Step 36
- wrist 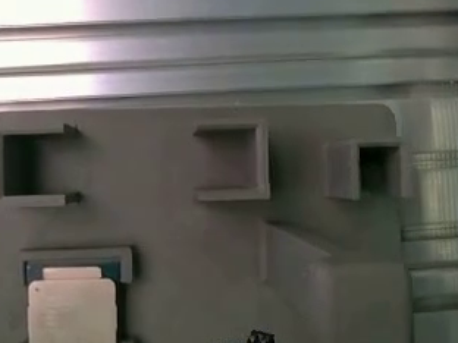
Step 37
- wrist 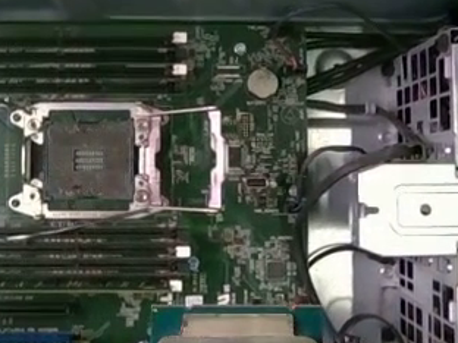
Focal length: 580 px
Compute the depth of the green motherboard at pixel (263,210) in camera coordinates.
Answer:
Around 0.387 m.
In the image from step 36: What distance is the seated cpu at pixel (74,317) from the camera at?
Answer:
Around 0.285 m.
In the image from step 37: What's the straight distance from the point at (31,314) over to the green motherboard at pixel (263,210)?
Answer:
Around 0.164 m.
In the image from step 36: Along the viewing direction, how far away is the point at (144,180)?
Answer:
Around 0.304 m.
